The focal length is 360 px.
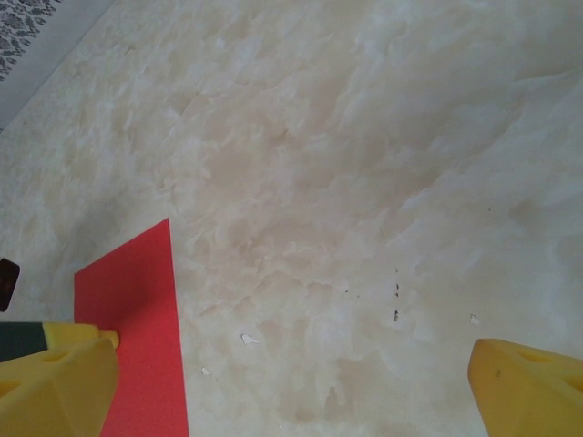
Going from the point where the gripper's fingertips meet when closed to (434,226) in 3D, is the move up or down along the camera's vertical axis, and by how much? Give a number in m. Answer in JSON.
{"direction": "up", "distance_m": 0.033}

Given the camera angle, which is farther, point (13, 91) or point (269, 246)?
point (13, 91)

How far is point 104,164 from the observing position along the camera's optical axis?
445mm

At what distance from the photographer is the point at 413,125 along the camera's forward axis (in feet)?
0.70

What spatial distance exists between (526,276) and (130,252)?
348 millimetres

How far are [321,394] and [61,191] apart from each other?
0.48m

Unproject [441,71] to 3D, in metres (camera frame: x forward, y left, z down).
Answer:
(0.209, -0.088, -0.089)

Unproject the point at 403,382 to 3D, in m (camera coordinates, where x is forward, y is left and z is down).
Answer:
(0.193, -0.060, 0.087)

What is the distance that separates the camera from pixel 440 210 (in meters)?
0.20

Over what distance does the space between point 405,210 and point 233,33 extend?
9.56 inches

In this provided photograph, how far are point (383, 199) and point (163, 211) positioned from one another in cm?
22.6

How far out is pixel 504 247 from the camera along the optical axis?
17.5 cm

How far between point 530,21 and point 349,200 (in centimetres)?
13.5

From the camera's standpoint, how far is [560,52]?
0.17 metres

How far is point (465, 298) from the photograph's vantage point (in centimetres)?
18.2

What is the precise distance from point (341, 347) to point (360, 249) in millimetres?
60

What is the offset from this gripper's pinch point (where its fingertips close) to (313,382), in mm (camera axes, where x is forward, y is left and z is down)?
(131, -13, 66)

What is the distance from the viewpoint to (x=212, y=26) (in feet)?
1.16

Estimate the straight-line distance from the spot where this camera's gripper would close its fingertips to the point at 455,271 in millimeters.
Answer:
127

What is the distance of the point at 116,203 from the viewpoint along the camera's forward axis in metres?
0.41

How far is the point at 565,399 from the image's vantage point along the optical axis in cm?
6.3

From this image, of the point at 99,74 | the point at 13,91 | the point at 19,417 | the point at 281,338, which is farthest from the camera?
the point at 13,91

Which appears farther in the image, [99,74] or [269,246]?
[99,74]

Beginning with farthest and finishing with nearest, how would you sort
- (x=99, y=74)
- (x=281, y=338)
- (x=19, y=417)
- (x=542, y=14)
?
(x=99, y=74)
(x=281, y=338)
(x=542, y=14)
(x=19, y=417)

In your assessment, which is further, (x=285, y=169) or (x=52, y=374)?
(x=285, y=169)

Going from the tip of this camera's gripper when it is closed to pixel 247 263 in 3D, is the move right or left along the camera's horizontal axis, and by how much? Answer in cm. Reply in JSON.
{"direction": "left", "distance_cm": 3.5}

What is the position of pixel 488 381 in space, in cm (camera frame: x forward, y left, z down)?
(8.6, -4.8, 3.9)
